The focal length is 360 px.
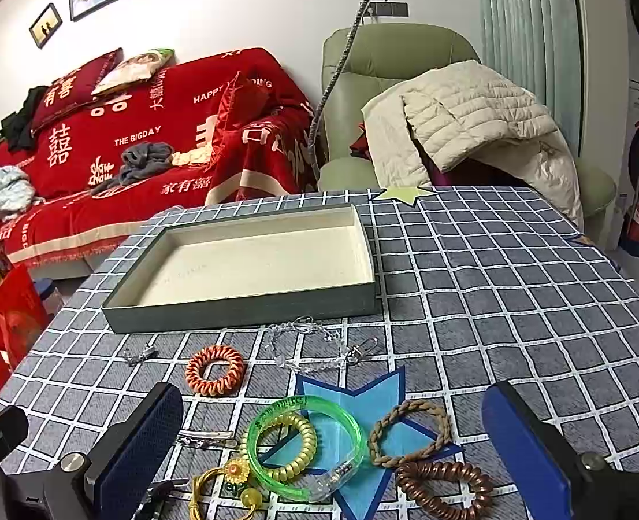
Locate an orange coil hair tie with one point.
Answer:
(216, 369)

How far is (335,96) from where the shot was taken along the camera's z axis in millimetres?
1325

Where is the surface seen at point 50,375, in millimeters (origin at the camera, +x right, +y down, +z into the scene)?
(-296, 119, 291)

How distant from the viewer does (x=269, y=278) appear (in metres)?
0.407

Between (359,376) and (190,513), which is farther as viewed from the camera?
(359,376)

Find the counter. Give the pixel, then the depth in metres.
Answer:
(513, 294), 0.330 metres

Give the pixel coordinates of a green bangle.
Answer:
[308,447]

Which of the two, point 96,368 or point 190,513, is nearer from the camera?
point 190,513

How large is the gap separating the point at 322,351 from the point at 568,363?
21.6cm

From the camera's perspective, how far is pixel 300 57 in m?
1.707

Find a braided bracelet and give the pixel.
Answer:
(410,434)

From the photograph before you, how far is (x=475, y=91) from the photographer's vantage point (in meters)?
0.775

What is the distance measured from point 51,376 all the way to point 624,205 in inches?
88.06

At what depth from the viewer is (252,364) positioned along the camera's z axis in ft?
0.956

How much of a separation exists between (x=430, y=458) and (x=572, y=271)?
0.306 m

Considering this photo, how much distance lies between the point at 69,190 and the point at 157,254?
182.5 cm

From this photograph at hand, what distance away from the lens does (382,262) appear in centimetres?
41.5

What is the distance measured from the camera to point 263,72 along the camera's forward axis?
1.592m

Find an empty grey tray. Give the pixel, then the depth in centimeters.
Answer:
(248, 308), 32.6 centimeters

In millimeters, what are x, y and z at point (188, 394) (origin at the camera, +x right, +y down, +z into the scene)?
(-110, 110, 266)

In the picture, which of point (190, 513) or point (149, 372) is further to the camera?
point (149, 372)

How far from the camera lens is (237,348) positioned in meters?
0.312

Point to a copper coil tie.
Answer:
(448, 491)
